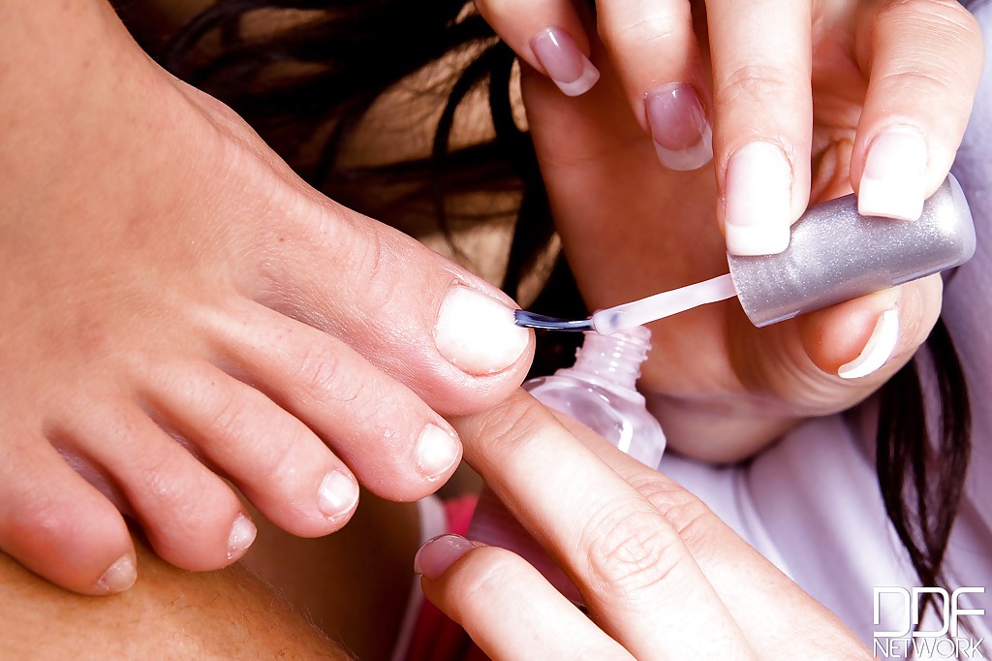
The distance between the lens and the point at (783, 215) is 18.9 cm.
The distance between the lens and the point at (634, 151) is 26.3 cm.
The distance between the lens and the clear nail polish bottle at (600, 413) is 24.6 cm.
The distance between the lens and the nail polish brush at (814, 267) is 19.0 cm.
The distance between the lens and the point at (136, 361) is 20.9 cm.
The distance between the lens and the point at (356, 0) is 31.3 cm.
